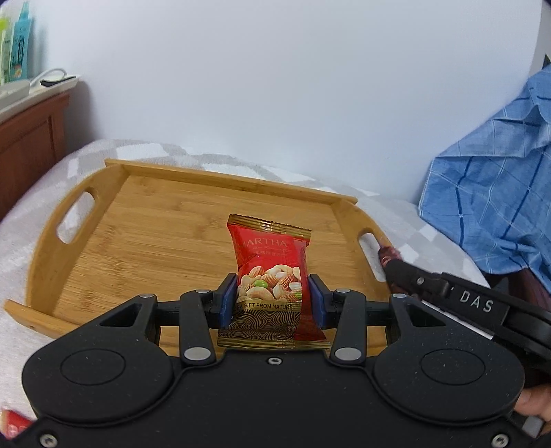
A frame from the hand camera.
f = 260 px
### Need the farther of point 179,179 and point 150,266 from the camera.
Point 179,179

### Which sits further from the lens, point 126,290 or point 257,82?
Point 257,82

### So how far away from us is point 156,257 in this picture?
22.4 cm

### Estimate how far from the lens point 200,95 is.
43.2 cm

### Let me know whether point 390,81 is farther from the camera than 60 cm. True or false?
False

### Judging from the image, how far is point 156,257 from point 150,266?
1.2 cm

